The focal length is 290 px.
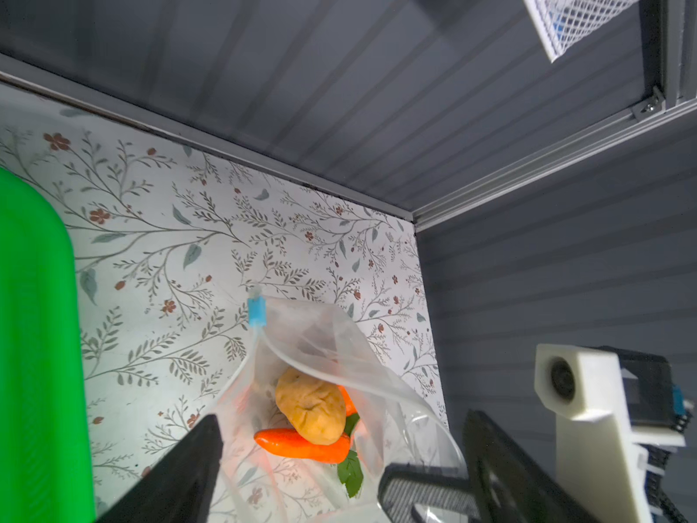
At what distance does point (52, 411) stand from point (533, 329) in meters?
0.652

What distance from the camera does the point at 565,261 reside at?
0.533m

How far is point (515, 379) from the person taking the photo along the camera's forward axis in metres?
0.570

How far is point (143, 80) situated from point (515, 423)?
768mm

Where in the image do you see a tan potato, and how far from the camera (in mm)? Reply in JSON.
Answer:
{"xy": [316, 405], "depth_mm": 311}

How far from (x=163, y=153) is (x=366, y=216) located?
0.350 metres

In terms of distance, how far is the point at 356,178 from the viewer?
1.891 feet

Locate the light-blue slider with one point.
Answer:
(257,310)

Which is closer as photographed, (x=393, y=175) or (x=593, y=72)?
(x=593, y=72)

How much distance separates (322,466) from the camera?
381 mm

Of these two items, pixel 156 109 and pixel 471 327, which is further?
pixel 471 327

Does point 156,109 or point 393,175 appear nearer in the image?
point 156,109

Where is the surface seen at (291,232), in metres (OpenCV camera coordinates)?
(-0.087, -0.042, 0.448)

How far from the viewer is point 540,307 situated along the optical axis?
1.814 ft

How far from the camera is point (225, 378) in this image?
328mm

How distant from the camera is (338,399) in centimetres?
32.5

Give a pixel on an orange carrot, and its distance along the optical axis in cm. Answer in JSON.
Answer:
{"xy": [302, 446], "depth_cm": 32.0}

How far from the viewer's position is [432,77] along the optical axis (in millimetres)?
375

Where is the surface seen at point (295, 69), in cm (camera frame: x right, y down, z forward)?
(-6.3, -21.0, 34.2)

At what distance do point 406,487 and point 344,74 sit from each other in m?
0.382
